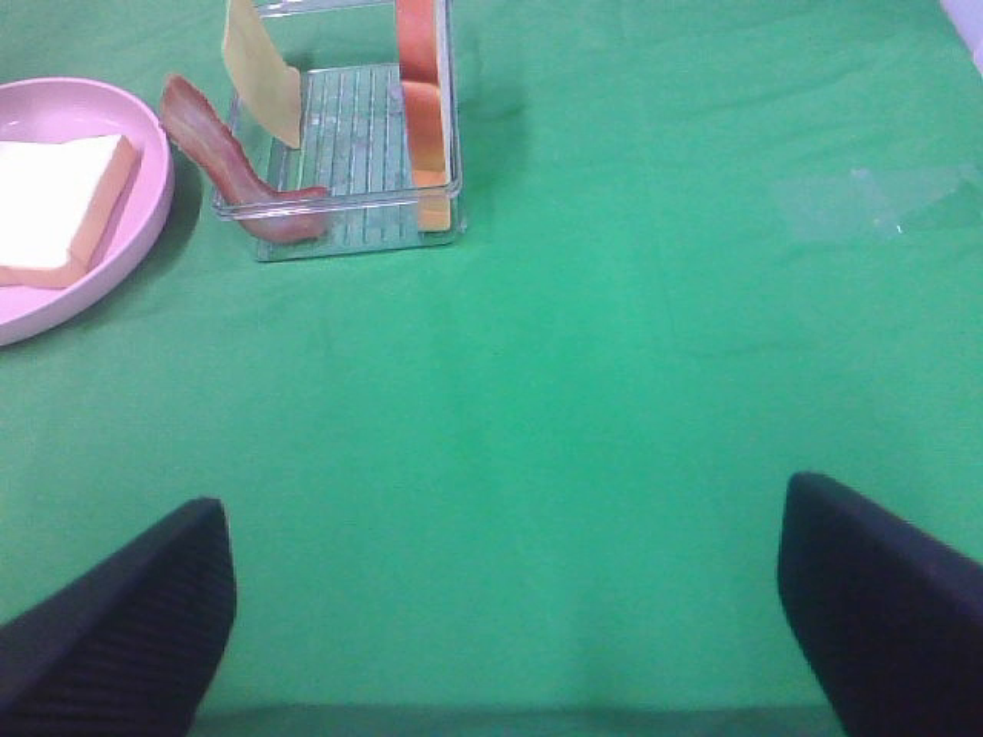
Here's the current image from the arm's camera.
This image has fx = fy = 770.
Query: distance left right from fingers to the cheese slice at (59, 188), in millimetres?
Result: 242 mm left
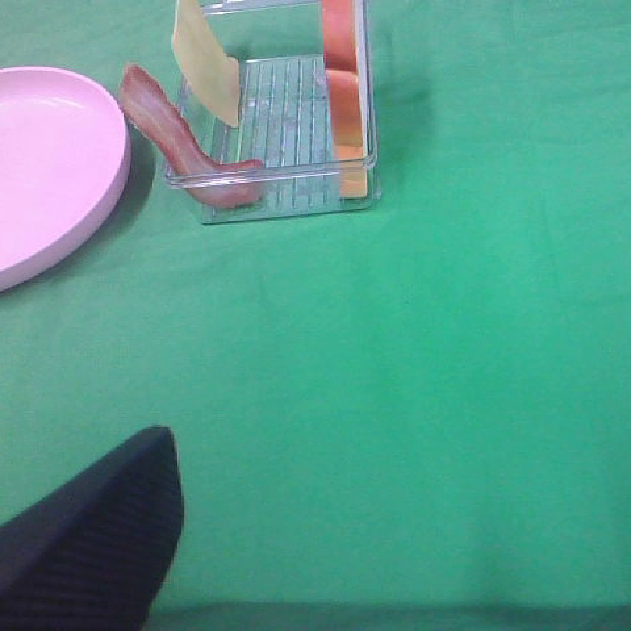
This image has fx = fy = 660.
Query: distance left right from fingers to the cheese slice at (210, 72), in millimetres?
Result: 135 mm left
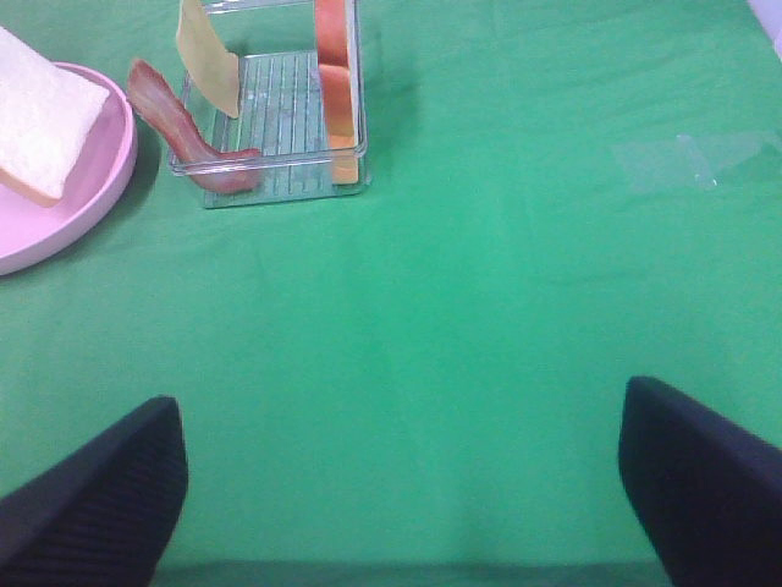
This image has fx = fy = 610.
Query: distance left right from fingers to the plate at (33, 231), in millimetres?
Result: 243 mm left
